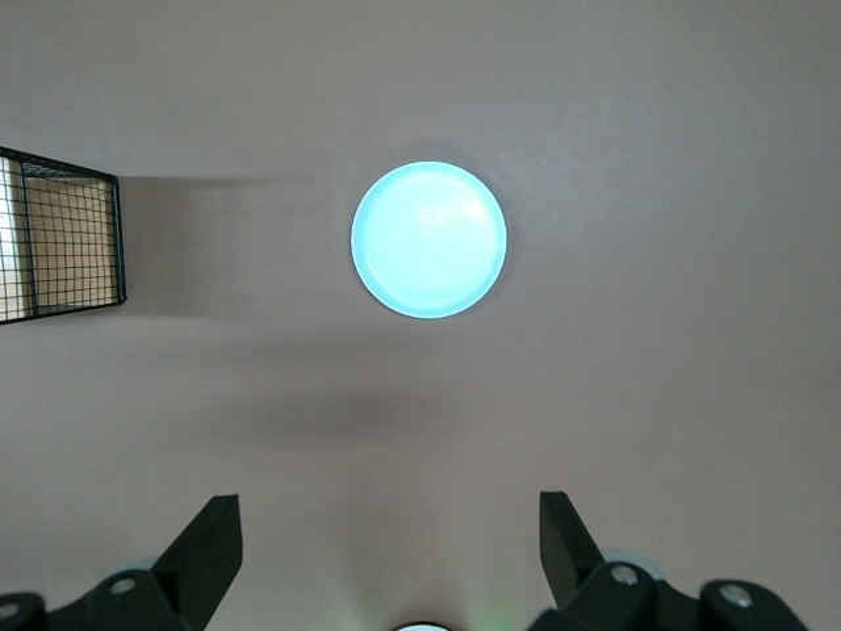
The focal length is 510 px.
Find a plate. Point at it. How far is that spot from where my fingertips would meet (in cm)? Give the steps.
Where the fingertips would meet: at (390, 502), depth ≈ 16.4 cm
Plate: at (427, 239), depth ≈ 62.0 cm
Forward = object depth - fingertip depth = 62.0 - 16.4 = 45.6 cm
Right of the fingertips ≈ 1.6 cm
Down from the fingertips ≈ -15.4 cm
Straight-line distance = √(forward² + right² + down²) = √(45.6² + 1.6² + (-15.4)²) = 48.2 cm
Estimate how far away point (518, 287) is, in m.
0.63
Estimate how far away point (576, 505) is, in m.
0.67
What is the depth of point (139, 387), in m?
0.66
